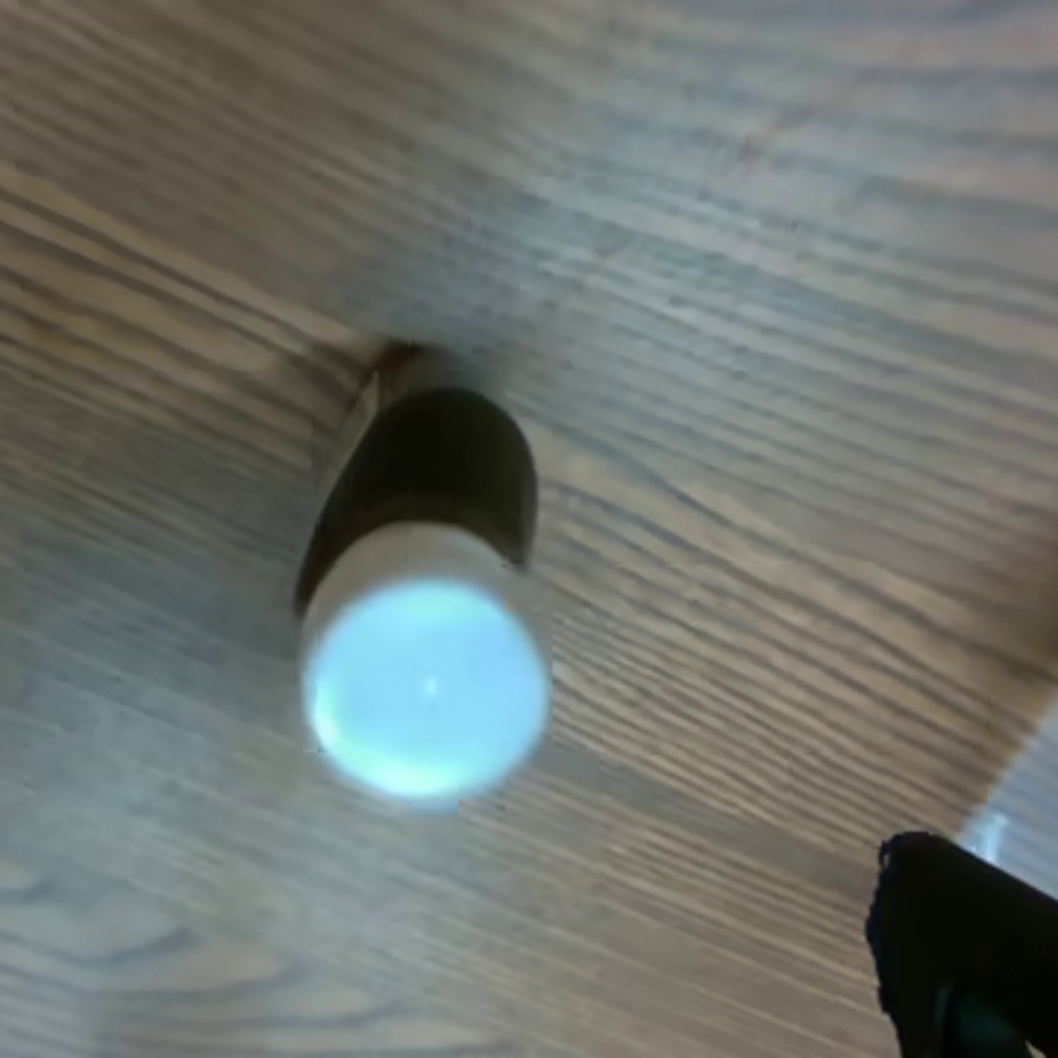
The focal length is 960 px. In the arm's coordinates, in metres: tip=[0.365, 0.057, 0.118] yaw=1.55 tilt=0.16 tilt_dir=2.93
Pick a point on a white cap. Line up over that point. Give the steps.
White cap: at (421, 606)
Where the gripper would land: (402, 781)
Gap right in the picture: about 0.002 m
Gap up in the picture: about 0.022 m
Picture right, in the arm's axes = (cos(yaw), sin(yaw)) = (cos(1.55), sin(1.55)) = (0.021, 1.000)
Picture up, in the arm's axes = (-sin(yaw), cos(yaw)) = (-1.000, 0.021)
Move = gap right * picture right + gap up * picture up = 0.002 * (0.021, 1.000) + 0.022 * (-1.000, 0.021) = (-0.022, 0.002) m
Target = tip + move = (0.365, 0.057) + (-0.022, 0.002) = (0.343, 0.059) m
Length of the move = sqrt((-0.022)^2 + 0.002^2) = 0.022 m
Already lined up (within 0.02 m)? 0.022 >= 0.02, so no
